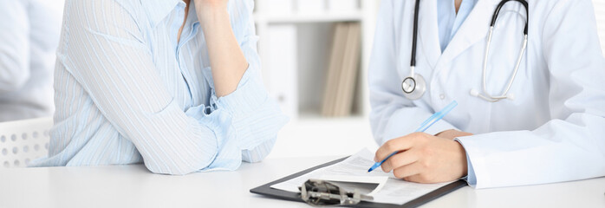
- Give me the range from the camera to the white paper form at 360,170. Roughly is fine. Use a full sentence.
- In this image, the depth of the white paper form at 360,170 is roughly 1.29 m.
